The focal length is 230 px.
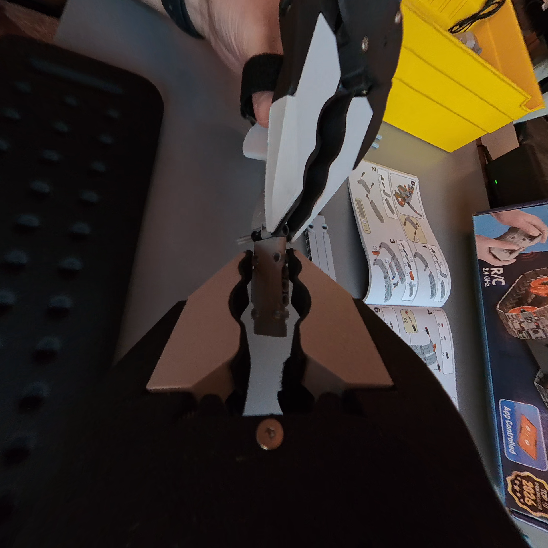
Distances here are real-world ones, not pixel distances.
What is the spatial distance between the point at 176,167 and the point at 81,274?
11.0 cm

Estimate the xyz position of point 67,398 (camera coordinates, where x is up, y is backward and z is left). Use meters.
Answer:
(-0.064, -0.118, 0.106)

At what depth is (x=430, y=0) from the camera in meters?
0.336

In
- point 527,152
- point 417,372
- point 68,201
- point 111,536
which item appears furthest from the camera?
point 527,152

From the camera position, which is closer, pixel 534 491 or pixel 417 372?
pixel 417 372

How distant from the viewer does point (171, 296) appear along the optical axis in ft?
0.545

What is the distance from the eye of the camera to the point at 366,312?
0.088 metres

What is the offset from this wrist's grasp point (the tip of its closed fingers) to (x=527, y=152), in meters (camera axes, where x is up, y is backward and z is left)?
(0.176, -0.207, -0.398)

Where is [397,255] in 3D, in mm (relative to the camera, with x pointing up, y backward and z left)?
(20, -249, -134)

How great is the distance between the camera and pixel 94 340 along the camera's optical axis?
0.128 metres

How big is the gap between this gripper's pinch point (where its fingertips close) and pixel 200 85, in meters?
0.188

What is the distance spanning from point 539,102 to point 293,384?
0.447m

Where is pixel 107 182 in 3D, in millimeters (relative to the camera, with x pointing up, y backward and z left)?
(59, -147, 107)

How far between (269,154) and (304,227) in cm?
4.5

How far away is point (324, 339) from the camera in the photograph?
77 millimetres

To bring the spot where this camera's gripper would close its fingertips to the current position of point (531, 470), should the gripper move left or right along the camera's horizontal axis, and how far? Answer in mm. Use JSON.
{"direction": "right", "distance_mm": 237}

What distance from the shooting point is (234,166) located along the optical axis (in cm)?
21.1

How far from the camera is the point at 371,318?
0.086 m

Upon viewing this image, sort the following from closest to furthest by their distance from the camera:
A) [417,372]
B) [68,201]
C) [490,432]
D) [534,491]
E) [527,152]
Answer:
[417,372]
[68,201]
[534,491]
[490,432]
[527,152]

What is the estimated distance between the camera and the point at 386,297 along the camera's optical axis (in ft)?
0.780

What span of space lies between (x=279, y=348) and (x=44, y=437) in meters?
0.141

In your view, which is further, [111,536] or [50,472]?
[50,472]

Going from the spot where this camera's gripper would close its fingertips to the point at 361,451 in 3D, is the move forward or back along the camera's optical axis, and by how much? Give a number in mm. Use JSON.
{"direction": "back", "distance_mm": 106}

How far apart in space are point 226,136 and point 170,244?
118 mm

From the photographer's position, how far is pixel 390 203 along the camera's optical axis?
0.932ft

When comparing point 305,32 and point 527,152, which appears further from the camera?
point 527,152

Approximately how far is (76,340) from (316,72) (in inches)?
7.29
